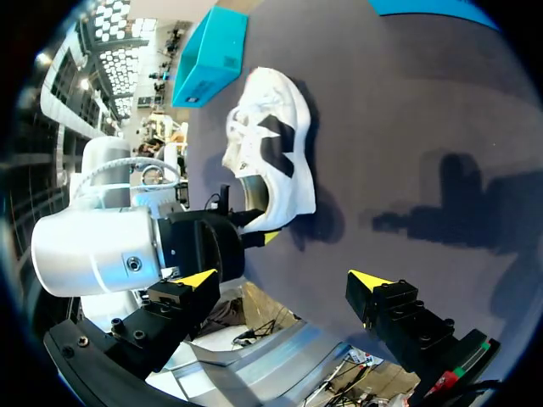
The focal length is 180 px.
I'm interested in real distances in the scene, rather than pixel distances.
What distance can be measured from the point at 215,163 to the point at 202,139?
189 millimetres

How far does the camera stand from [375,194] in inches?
8.98

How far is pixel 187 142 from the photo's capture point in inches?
32.70

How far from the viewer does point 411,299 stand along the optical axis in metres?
0.061

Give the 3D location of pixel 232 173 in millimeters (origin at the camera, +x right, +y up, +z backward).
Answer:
(-151, 103, -501)

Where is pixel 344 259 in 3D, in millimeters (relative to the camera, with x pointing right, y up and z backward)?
(103, -87, -282)

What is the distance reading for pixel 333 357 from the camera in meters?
0.536

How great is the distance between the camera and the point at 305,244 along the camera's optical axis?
1.122ft

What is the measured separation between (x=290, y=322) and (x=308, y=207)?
195.9 cm

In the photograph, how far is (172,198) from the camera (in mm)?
2890

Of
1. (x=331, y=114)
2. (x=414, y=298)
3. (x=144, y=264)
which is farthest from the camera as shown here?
(x=331, y=114)

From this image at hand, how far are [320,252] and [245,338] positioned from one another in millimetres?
2021

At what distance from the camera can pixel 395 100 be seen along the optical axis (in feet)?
0.570

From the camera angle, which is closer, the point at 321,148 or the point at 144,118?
the point at 321,148

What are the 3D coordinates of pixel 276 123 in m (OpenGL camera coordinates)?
(-0.011, 0.123, -0.238)

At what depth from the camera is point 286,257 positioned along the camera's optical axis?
389 millimetres

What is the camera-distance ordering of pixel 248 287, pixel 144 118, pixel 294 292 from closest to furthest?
pixel 294 292
pixel 248 287
pixel 144 118

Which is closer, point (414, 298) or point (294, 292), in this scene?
point (414, 298)

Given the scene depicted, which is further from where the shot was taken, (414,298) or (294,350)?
(294,350)

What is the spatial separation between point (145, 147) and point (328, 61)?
553.2 cm

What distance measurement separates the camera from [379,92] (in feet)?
0.613

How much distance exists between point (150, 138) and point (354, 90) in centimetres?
570.5

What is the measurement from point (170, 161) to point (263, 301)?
2033 millimetres
